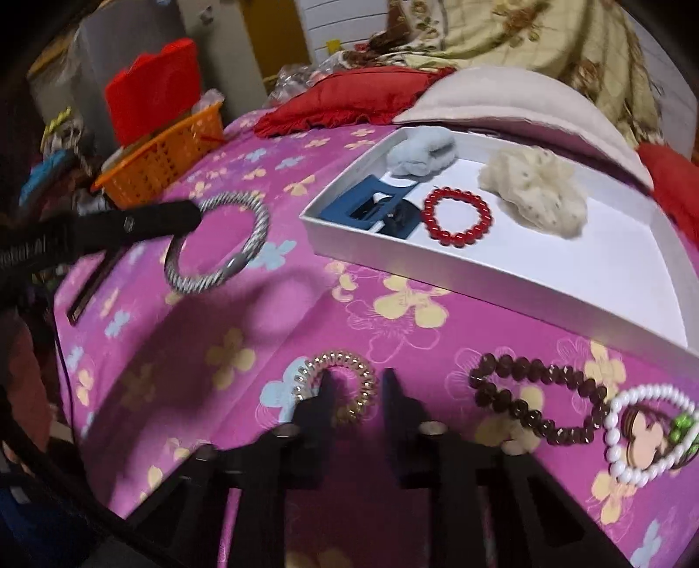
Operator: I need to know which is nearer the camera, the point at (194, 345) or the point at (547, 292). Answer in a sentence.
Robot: Weighing the point at (194, 345) against the point at (547, 292) for camera distance, the nearer is the point at (547, 292).
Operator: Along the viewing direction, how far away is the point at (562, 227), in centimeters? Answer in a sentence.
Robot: From where the picture was taken, the point at (562, 227) is about 15.0 cm away.
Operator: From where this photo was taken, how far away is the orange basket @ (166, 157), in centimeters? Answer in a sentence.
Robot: Seen from the camera, the orange basket @ (166, 157) lies at a depth of 35.7 cm.
